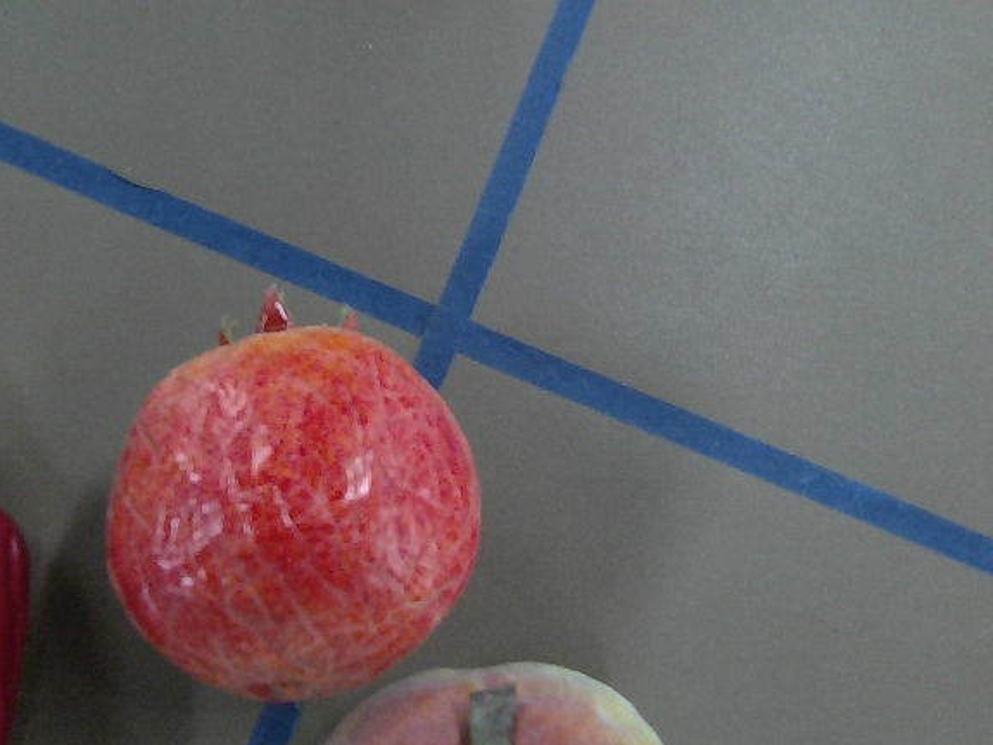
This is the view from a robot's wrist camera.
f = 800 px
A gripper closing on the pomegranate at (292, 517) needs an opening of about 0.07 meters.
